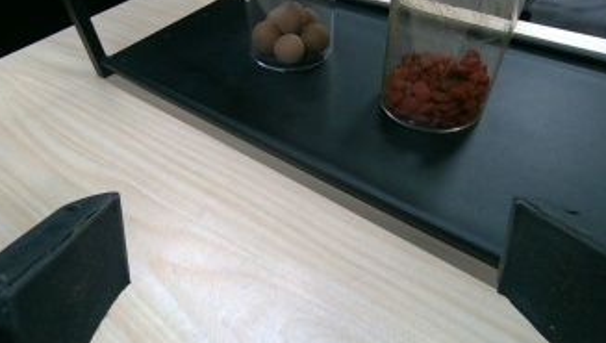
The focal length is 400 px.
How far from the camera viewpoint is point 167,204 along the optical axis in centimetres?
22.3

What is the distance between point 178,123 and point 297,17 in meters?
0.108

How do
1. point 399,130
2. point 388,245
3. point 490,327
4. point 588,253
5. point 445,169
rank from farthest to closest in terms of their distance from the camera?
point 399,130
point 445,169
point 388,245
point 490,327
point 588,253

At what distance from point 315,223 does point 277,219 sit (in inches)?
0.82

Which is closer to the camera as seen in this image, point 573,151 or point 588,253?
point 588,253

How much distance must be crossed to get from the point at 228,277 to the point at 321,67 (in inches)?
7.00

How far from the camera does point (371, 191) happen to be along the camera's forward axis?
20.9 centimetres

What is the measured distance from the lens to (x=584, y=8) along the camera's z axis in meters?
1.773

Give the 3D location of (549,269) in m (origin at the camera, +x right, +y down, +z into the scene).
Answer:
(0.049, 0.020, 0.084)

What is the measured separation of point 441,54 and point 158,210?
0.174 meters

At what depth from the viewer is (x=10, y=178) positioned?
23.9cm

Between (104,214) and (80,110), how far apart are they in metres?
0.248

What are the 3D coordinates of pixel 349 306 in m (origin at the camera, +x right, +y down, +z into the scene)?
(0.020, 0.060, 0.180)

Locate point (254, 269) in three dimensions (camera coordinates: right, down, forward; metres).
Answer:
(-0.024, 0.048, 0.194)

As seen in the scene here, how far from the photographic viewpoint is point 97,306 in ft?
0.254

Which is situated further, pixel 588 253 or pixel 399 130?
pixel 399 130

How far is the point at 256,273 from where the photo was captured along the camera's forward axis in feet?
0.630

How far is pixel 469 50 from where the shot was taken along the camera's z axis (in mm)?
214

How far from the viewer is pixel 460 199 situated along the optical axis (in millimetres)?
213

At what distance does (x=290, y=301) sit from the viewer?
182mm

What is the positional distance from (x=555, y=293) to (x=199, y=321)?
0.459 feet

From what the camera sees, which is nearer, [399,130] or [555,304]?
[555,304]

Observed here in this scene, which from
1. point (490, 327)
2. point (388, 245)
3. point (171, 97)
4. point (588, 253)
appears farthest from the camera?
point (171, 97)
